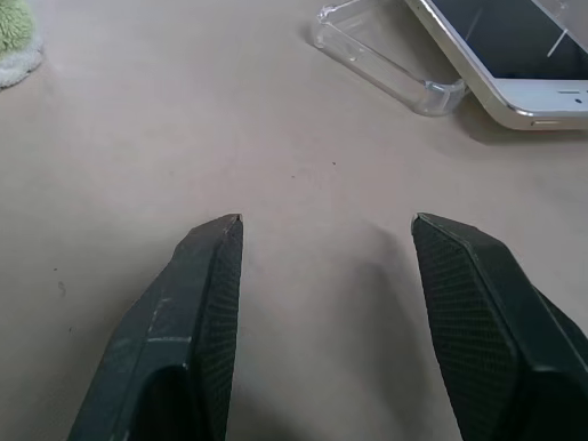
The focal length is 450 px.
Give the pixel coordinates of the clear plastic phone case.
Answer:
[378, 47]

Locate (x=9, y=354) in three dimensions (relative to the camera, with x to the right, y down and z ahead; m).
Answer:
(-0.055, 0.026, 0.086)

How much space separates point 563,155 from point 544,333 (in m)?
0.12

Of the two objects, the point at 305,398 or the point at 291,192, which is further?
the point at 291,192

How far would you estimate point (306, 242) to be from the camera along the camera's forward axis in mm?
113

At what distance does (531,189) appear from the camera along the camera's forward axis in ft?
0.46

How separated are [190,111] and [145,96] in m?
0.01

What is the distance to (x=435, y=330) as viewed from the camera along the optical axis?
0.316 ft

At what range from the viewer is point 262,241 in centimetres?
11.1

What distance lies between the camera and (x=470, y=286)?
0.08 metres

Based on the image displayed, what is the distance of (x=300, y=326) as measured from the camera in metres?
0.10

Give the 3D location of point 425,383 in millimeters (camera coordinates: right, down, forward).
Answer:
(27, 33, 93)

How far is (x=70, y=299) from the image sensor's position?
3.72 inches

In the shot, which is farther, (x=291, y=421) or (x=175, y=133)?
(x=175, y=133)

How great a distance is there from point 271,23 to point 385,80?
5.3cm

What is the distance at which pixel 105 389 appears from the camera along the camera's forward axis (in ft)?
0.20

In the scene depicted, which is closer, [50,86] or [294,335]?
[294,335]

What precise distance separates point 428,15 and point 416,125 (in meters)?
0.05
